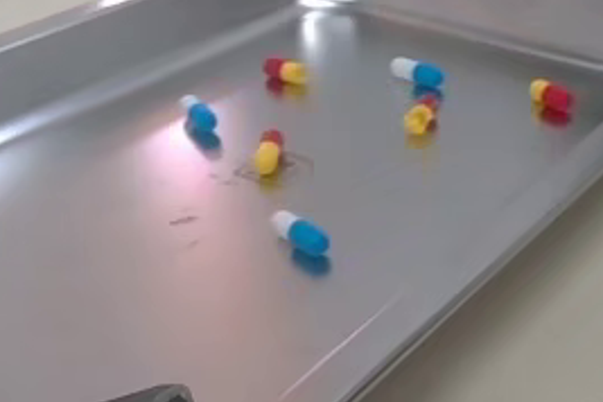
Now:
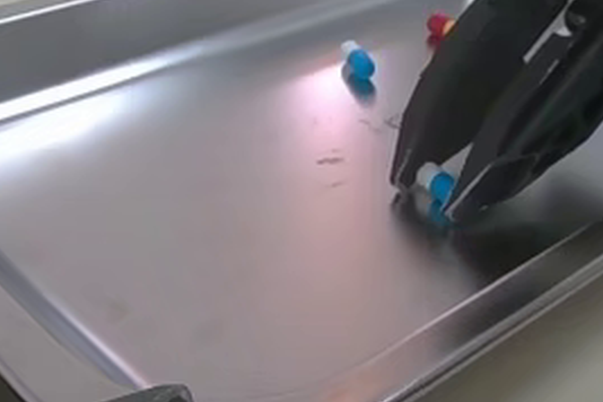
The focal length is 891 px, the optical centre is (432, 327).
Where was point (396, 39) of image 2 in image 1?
[235, 88]
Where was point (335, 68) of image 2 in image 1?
[176, 125]
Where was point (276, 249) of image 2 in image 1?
[141, 318]
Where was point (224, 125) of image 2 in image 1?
[70, 196]
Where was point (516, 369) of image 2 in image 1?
out of view
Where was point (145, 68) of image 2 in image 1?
out of view
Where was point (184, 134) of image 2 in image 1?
[28, 211]
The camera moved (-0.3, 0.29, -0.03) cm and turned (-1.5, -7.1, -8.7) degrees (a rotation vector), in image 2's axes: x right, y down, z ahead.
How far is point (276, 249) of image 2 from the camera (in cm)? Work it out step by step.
Match in image 1: (141, 318)
Lens distortion: small
Corrected for the turn = (141, 318) rotated by (1.5, 7.1, 8.7) degrees = (265, 261)
Parallax in y = 261 - 249 = 12 px
Pixels from centre = 261 - 327 = -66 px
Depth = (focal length * move down - pixels from centre * move ahead) / parallax = (891 * 0.29 - (-66) * (-0.03)) / 12 = (258.39 - 1.98) / 12 = 256.41 / 12 = 21.4 cm
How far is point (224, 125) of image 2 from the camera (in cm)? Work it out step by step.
Match in image 1: (70, 196)
Lens distortion: small
Corrected for the turn = (70, 196) rotated by (1.5, 7.1, 8.7) degrees = (216, 134)
Parallax in y = 134 - 125 = 9 px, too small to triangulate
Depth: about 27.2 cm
